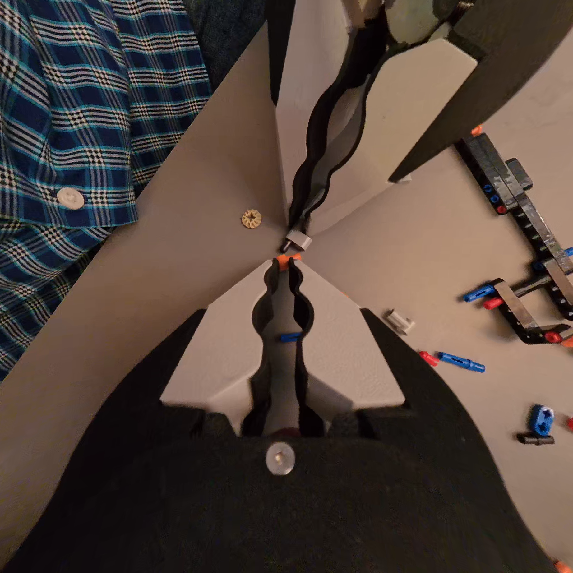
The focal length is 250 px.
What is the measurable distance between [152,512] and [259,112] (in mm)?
210

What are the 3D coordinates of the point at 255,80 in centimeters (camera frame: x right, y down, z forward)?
(-2.2, -15.0, 18.0)

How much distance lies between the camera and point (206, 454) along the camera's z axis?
0.163 feet

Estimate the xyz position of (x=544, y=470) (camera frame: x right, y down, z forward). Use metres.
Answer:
(0.140, 0.100, 0.138)

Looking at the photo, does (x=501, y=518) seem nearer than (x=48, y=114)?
Yes

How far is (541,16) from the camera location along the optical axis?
6.2cm

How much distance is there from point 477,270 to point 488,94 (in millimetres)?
112

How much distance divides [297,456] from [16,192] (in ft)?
0.459

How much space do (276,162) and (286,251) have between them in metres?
0.064

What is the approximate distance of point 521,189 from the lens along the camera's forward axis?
0.157 m

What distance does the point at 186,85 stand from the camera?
0.197 metres

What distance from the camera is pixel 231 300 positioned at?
98mm

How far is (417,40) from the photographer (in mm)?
92

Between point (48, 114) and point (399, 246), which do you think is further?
point (399, 246)

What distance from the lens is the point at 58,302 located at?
185 millimetres

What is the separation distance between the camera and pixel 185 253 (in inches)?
6.32

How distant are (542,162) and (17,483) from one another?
375mm

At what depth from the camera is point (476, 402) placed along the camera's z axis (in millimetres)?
144

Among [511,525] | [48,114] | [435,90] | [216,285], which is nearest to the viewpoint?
[511,525]

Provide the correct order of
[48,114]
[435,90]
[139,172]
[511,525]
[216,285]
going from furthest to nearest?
[139,172] → [216,285] → [48,114] → [435,90] → [511,525]

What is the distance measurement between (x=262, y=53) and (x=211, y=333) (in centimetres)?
21.4

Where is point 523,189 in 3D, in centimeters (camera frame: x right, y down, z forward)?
(15.0, -6.2, 16.0)

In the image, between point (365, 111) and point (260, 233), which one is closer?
point (365, 111)
